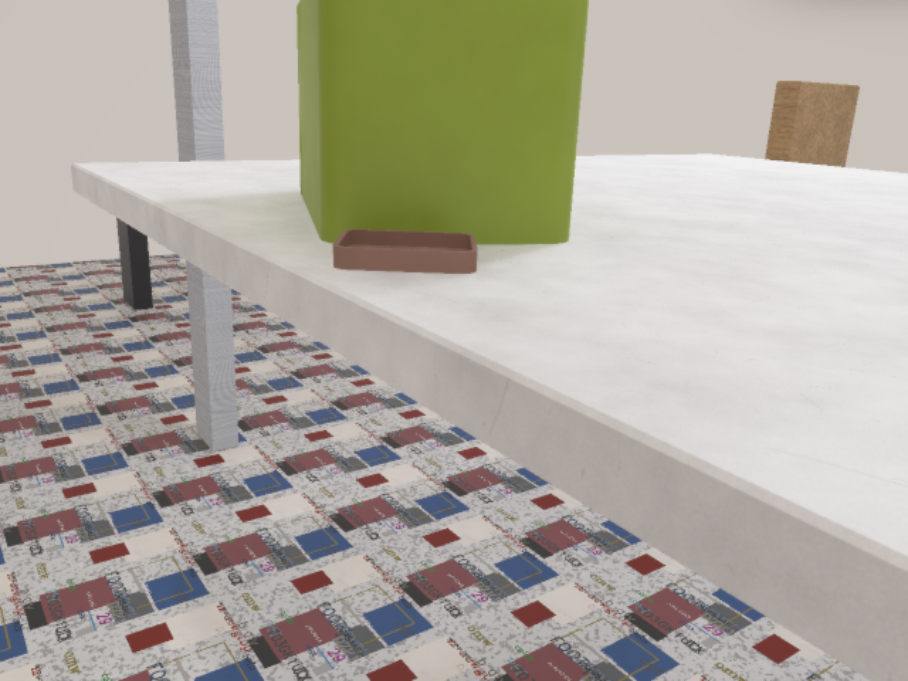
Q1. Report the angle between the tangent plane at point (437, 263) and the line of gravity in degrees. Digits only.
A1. 0

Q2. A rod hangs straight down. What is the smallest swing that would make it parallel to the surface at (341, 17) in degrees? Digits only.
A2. 0

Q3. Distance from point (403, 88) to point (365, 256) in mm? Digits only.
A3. 103

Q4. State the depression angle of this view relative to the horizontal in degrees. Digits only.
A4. 17

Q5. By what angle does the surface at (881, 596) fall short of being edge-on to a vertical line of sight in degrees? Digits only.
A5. 0

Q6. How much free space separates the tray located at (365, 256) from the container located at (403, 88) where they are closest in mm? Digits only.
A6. 9

